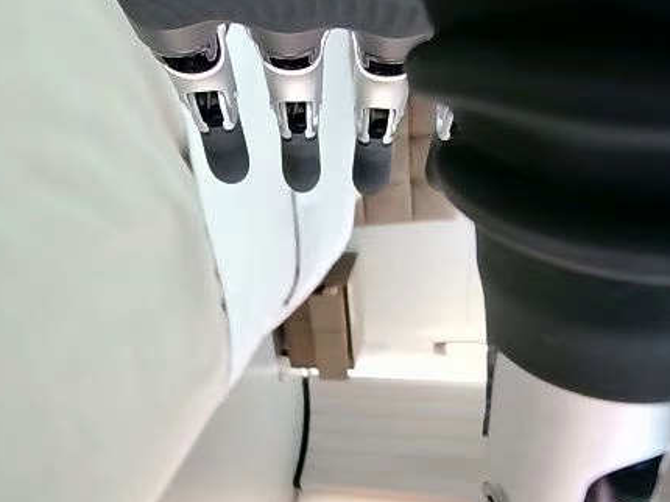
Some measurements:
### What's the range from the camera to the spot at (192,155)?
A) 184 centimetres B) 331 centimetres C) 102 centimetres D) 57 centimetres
D) 57 centimetres

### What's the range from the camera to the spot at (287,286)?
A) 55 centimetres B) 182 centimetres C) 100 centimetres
C) 100 centimetres

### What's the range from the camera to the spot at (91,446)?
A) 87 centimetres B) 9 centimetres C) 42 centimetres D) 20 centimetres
C) 42 centimetres

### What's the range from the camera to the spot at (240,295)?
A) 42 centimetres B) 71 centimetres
B) 71 centimetres

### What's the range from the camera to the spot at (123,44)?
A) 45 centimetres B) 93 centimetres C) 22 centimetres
A) 45 centimetres

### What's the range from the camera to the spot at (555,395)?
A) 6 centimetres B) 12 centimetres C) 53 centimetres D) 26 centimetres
A) 6 centimetres

